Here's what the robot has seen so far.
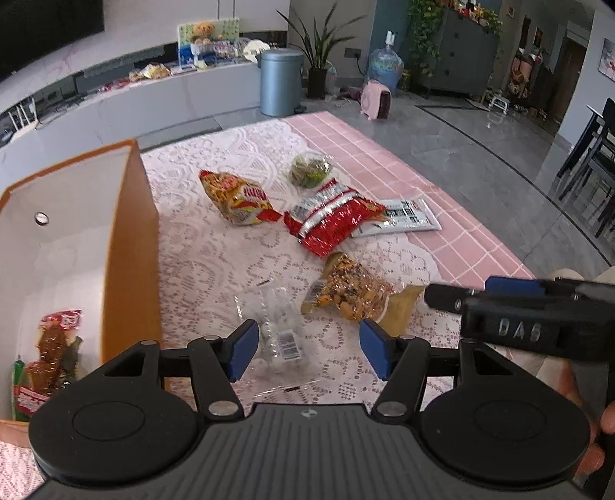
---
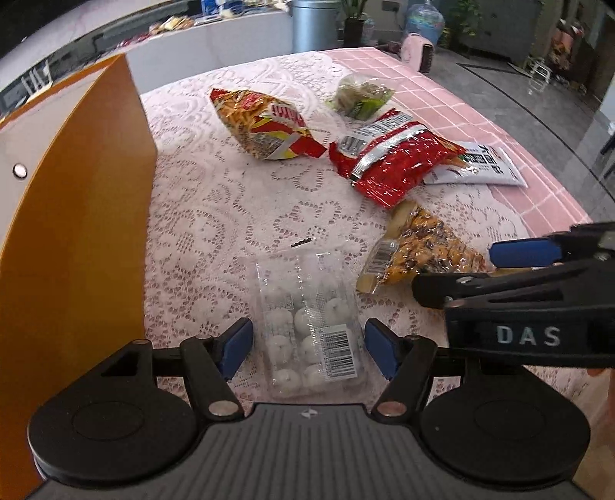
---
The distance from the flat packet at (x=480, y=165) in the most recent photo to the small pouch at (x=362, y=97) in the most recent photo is 13.3 cm.
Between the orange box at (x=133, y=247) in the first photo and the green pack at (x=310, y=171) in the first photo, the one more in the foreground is the orange box.
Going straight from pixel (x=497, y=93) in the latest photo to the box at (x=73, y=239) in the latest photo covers 216.6 cm.
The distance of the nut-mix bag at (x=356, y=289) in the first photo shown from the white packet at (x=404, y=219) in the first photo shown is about 14.5 cm.
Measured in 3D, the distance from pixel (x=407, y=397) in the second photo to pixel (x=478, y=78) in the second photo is 224.9 cm.
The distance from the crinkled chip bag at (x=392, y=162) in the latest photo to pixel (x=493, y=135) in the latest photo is 19.3 cm.
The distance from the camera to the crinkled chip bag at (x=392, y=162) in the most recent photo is 20.4 cm.
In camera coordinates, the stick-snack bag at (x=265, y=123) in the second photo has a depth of 18.3 cm.
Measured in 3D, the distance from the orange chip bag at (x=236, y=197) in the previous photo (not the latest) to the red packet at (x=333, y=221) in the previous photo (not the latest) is 10.9 cm.
